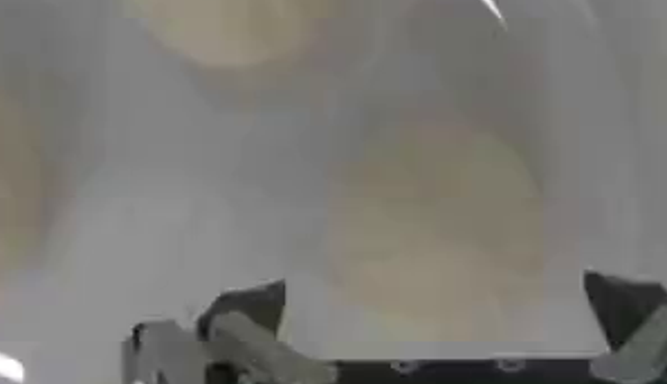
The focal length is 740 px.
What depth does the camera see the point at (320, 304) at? From the lens, the point at (320, 304) is about 271 mm away.
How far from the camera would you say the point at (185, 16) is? The distance between the lens and the point at (185, 16) is 257 mm.
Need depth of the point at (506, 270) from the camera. In camera coordinates, the point at (506, 270) has a depth of 280 mm.
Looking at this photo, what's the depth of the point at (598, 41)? The distance between the lens and the point at (598, 41) is 269 mm.
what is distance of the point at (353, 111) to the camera Looking through the camera, the point at (353, 111) is about 268 mm away.
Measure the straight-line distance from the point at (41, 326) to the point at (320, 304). The Euclidean distance from the point at (41, 326) to the point at (320, 304) measures 92 mm.
